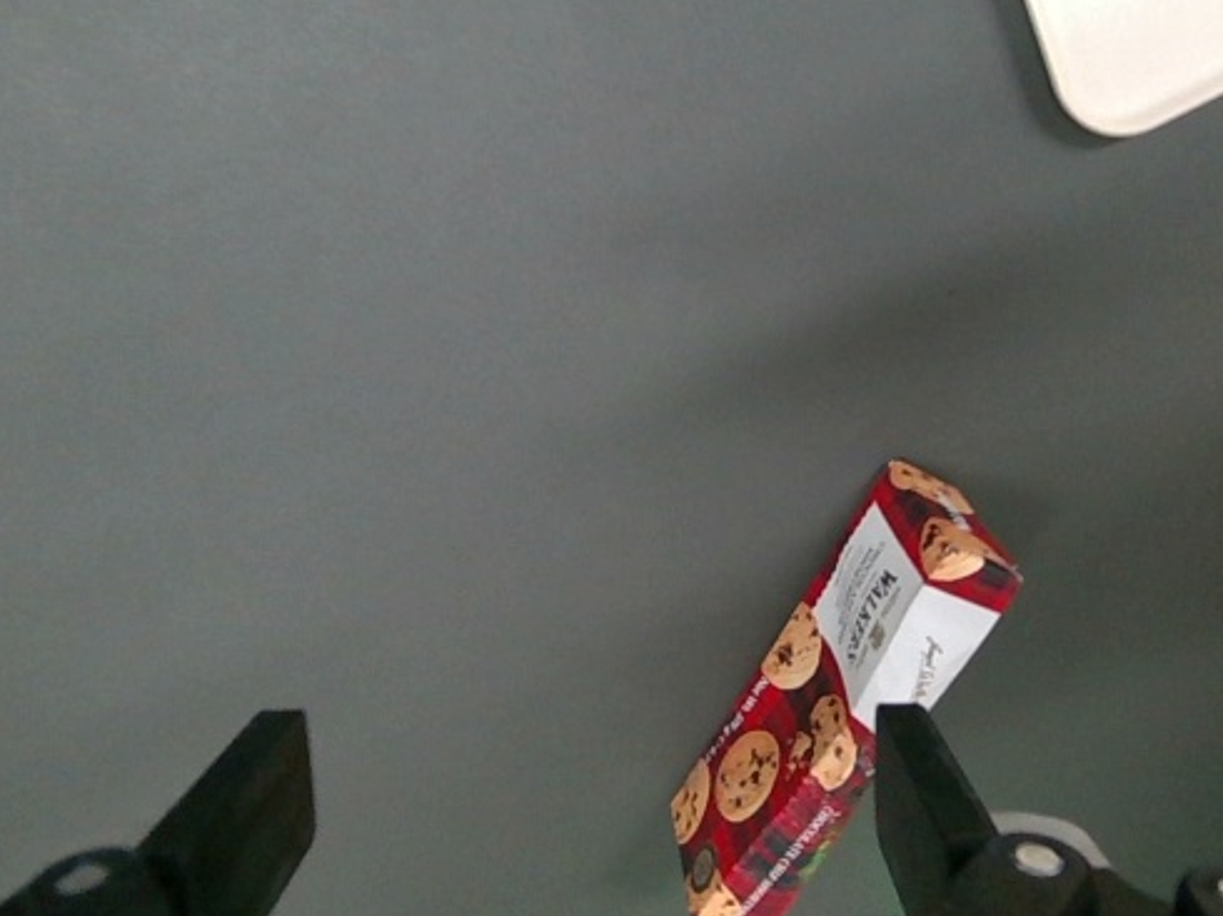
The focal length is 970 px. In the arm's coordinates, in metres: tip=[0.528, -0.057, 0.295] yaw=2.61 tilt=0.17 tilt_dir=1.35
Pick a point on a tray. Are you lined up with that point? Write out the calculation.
Tray: pixel (1149, 73)
Where the gripper would land: (589, 305)
Gap right in the image ≈ 0.247 m
Gap up in the image ≈ 0.098 m
Image right, in the arm's axes = (cos(yaw), sin(yaw)) = (cos(2.61), sin(2.61)) = (-0.862, 0.507)
Image up, in the arm's axes = (-sin(yaw), cos(yaw)) = (-0.507, -0.862)
Move = gap right × image right + gap up × image up = 0.247 × (-0.862, 0.507) + 0.098 × (-0.507, -0.862) = (-0.263, 0.041) m
New position = tip + move = (0.528, -0.057) + (-0.263, 0.041) = (0.265, -0.016) m
Length of the move = √((-0.263)² + 0.041²) = 0.266 m
Lined up (within 0.02 m)? 0.266 ≥ 0.02, so no
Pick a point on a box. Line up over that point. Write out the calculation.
Box: pixel (849, 700)
Where the gripper would land: (589, 305)
Gap right in the image ≈ 0.111 m
Gap up in the image ≈ -0.169 m
Image right, in the arm's axes = (cos(yaw), sin(yaw)) = (cos(2.61), sin(2.61)) = (-0.862, 0.507)
Image up, in the arm's axes = (-sin(yaw), cos(yaw)) = (-0.507, -0.862)
Move = gap right × image right + gap up × image up = 0.111 × (-0.862, 0.507) + (-0.169) × (-0.507, -0.862) = (-0.010, 0.202) m
New position = tip + move = (0.528, -0.057) + (-0.010, 0.202) = (0.518, 0.145) m
Length of the move = √((-0.010)² + 0.202²) = 0.202 m
Lined up before moving (within 0.02 m)? 0.202 ≥ 0.02, so no
